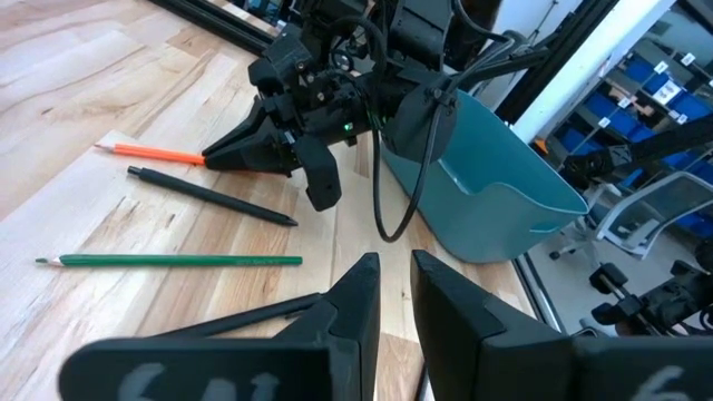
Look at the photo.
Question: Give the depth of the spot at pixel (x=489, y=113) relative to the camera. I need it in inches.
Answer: 22.9 inches.

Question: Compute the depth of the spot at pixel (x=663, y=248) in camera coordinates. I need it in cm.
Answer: 415.0 centimeters.

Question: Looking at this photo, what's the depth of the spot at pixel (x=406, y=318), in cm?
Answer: 33.2 centimeters.

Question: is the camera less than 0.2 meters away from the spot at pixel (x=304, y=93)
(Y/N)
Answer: N.

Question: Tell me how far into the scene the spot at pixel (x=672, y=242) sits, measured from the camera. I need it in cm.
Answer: 452.2 centimeters.

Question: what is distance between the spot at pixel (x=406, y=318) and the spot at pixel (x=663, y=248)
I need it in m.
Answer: 5.189 meters.

